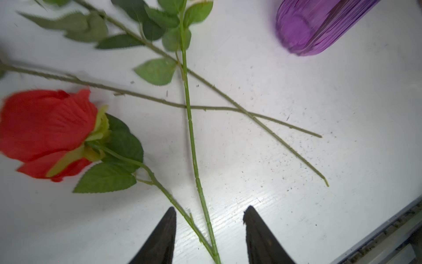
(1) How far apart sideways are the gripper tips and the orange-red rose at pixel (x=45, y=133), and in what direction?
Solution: 13.6cm left or so.
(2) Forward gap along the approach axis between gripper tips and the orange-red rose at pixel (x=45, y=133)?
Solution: 4.9cm ahead.
